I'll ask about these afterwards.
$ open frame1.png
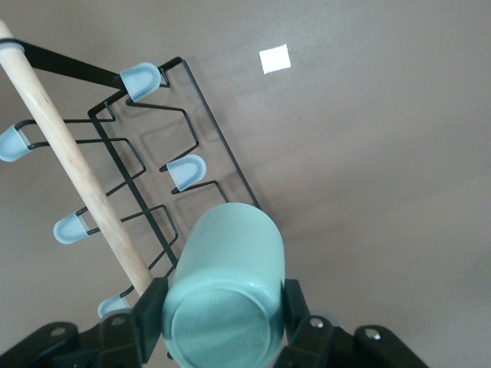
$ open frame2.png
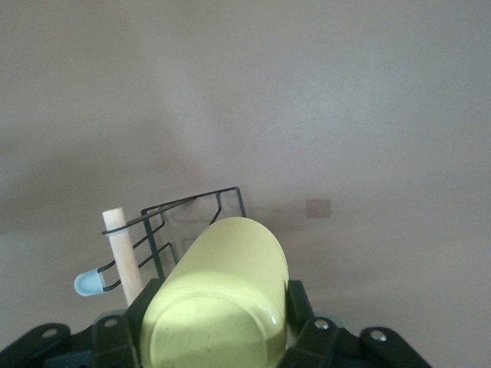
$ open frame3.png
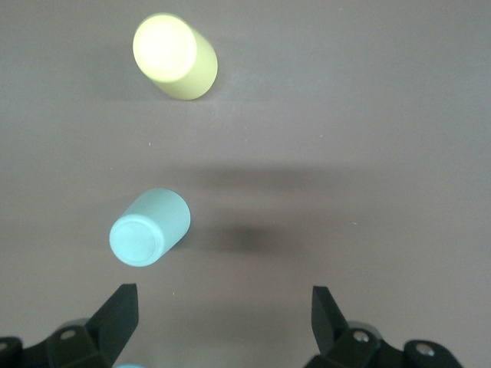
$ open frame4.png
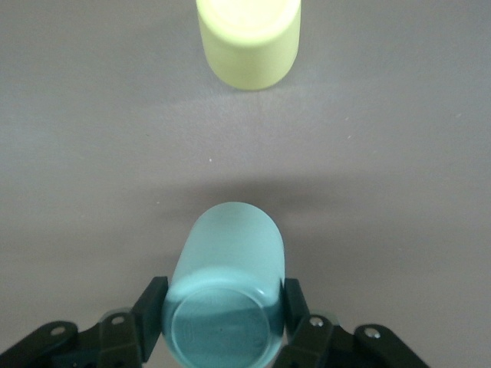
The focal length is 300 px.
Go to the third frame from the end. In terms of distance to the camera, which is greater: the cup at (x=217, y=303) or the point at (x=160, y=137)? The point at (x=160, y=137).
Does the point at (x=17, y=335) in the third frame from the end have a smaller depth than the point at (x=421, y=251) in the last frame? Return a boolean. False
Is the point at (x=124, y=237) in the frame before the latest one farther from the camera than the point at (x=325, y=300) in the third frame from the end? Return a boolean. False
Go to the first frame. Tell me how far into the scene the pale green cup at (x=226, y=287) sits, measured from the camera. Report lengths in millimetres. 128 mm.
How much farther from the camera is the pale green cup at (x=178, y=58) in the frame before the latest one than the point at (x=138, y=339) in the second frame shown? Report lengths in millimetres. 141 mm.
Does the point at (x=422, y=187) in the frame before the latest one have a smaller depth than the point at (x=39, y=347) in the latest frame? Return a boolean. False
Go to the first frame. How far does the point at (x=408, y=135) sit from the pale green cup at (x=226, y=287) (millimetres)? 287 mm.
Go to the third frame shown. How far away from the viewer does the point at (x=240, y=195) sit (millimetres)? 368 mm.
